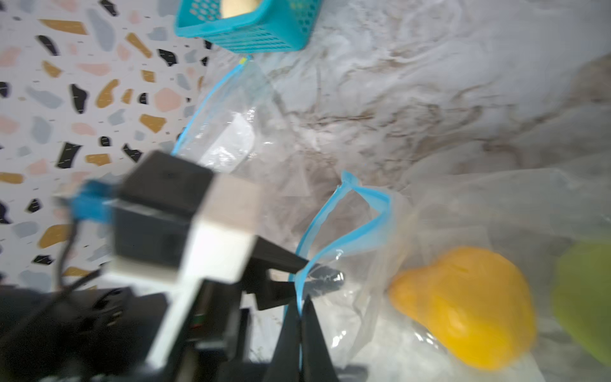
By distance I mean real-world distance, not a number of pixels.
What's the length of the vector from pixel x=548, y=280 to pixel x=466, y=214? 6.4 cm
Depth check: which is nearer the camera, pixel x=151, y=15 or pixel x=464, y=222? pixel x=464, y=222
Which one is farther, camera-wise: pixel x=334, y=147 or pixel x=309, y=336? pixel x=334, y=147
